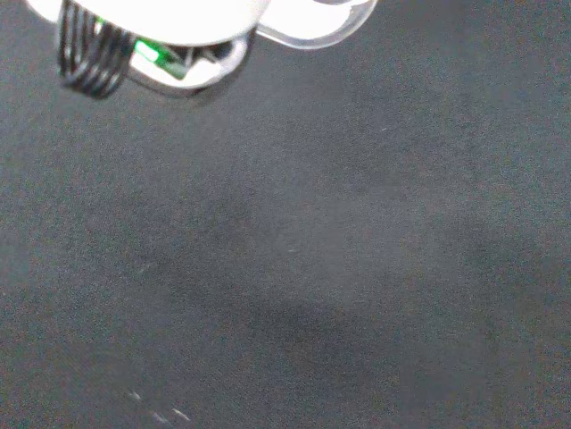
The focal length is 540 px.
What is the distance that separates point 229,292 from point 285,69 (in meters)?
0.107

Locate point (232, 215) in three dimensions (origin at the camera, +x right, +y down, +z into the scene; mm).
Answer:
(-21, 0, 201)

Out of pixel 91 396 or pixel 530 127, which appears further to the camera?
pixel 530 127

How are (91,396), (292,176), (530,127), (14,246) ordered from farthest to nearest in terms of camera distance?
1. (530,127)
2. (292,176)
3. (14,246)
4. (91,396)

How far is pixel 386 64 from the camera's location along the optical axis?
0.815ft

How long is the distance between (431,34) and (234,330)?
0.565 feet

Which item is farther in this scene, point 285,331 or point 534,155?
point 534,155

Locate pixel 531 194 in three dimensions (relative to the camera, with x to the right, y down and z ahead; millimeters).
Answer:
(98, -8, 221)

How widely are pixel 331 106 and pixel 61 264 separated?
123 millimetres

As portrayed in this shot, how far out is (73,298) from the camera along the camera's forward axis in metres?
0.179

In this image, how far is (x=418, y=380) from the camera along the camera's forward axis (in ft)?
0.584

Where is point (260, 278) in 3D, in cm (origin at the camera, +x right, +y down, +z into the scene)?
(-1.0, 2.2, 19.0)

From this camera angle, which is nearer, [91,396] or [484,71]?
[91,396]

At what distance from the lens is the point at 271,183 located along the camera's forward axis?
0.210m

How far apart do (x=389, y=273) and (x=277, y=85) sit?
3.77 inches

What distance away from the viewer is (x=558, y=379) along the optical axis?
18.3 centimetres

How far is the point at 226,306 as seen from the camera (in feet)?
0.602

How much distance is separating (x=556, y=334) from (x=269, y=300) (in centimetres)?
10.0

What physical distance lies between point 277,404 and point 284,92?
0.420 ft

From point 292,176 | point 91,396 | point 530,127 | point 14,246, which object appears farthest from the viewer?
point 530,127

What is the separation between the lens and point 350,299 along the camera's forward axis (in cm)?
18.9

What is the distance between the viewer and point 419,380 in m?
0.178

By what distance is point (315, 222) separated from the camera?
8.00 inches
